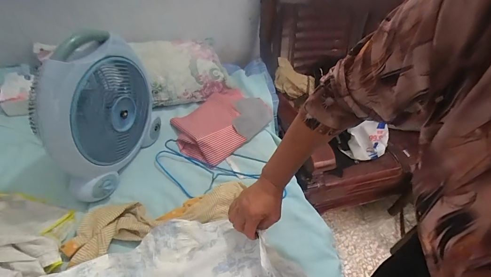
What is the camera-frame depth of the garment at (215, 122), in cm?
93.6
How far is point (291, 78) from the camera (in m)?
1.221
